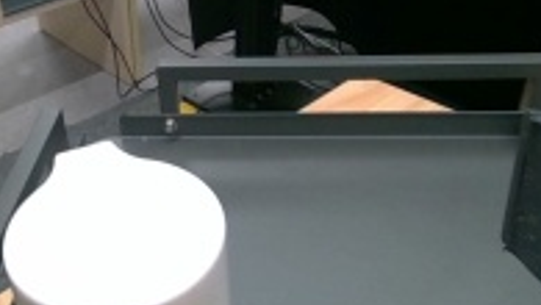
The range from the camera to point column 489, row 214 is 35 cm.
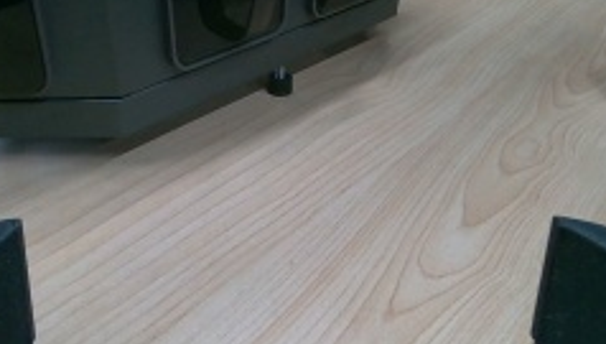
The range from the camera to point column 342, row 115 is 32 cm.
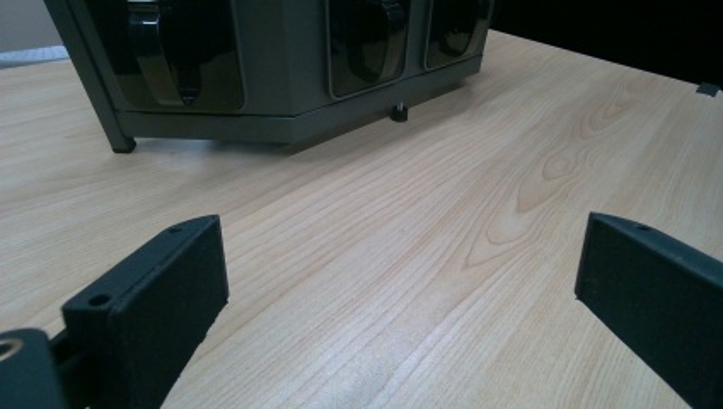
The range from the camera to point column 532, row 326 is 17 cm.
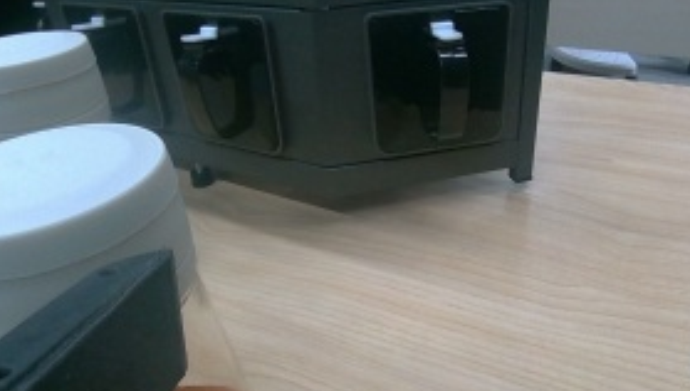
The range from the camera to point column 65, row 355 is 6 cm.
